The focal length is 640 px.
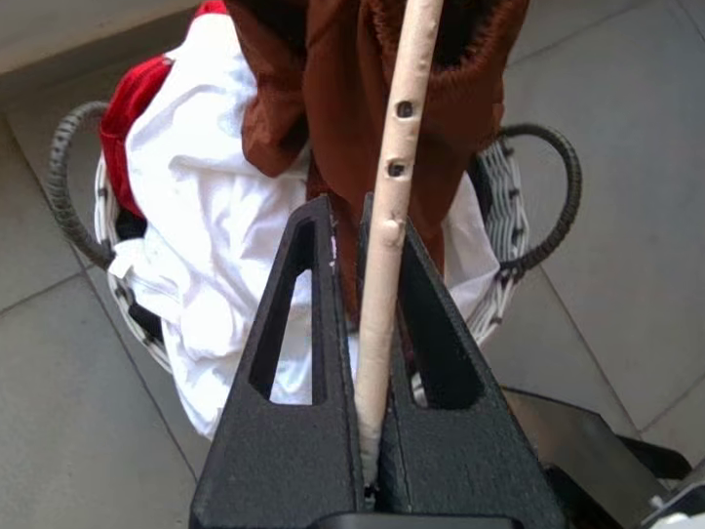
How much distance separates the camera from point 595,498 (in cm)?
68.6

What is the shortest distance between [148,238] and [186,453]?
0.407 meters

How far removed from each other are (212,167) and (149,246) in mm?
77

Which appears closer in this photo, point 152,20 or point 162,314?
point 162,314

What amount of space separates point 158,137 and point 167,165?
22mm

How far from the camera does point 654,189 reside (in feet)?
3.759

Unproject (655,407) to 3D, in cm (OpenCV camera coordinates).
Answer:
(47.7, 22.7, 106.5)

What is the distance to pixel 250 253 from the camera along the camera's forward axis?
0.439 meters

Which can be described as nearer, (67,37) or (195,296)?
(195,296)

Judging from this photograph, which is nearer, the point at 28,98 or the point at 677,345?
the point at 28,98

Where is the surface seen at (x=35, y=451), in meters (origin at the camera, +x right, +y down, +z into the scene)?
(-0.372, 0.219, 0.711)

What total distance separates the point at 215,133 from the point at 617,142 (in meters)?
0.899

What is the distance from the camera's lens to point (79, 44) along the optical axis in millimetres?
742

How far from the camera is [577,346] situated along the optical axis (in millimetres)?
1028

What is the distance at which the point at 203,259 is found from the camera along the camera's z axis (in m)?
0.439

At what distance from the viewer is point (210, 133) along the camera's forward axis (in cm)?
43.2

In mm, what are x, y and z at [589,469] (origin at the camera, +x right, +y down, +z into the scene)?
(244, 214, 694)

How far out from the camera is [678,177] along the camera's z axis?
3.842 ft

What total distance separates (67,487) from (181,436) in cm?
14.2

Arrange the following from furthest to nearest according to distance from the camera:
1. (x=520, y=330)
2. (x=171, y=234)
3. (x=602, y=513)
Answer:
(x=520, y=330)
(x=602, y=513)
(x=171, y=234)

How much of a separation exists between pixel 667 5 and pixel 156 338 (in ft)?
3.928

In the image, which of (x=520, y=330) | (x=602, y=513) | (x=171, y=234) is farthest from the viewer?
(x=520, y=330)

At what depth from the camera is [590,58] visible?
114.9 centimetres
